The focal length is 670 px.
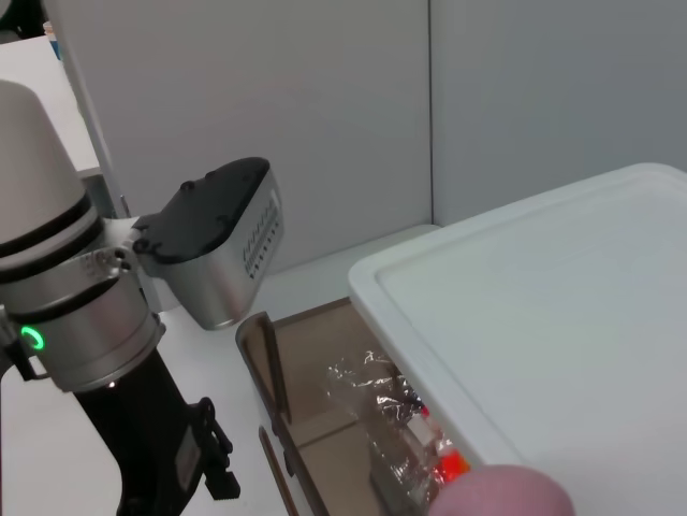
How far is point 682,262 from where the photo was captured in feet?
1.21

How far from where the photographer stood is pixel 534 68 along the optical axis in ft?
2.10

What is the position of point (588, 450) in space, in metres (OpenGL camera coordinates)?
(0.113, -0.085, -0.289)

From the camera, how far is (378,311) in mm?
362

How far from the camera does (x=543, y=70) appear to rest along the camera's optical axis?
630 mm

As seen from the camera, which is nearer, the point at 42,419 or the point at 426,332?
the point at 426,332

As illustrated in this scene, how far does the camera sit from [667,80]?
1.705ft

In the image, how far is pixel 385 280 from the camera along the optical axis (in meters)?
0.39

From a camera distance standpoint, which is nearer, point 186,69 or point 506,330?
point 506,330

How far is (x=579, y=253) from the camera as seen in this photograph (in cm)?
38.4

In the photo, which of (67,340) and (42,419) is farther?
(42,419)

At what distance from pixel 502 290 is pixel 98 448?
38.9cm

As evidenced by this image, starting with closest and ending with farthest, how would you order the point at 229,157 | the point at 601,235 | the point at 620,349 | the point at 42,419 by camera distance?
the point at 620,349 → the point at 601,235 → the point at 42,419 → the point at 229,157

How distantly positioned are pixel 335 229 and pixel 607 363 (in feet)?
1.74

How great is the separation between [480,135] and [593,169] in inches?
6.31

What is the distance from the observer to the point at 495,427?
0.980 feet

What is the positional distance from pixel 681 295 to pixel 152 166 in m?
0.49

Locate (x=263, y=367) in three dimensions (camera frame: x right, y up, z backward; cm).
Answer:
(-3.9, -7.1, -41.2)

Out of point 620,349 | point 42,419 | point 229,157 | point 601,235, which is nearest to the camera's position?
point 620,349

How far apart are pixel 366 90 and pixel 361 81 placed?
14 millimetres

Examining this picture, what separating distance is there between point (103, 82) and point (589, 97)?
431 mm

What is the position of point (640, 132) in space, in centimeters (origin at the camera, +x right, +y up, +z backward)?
(26.1, 9.9, -56.0)

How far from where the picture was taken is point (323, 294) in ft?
2.46
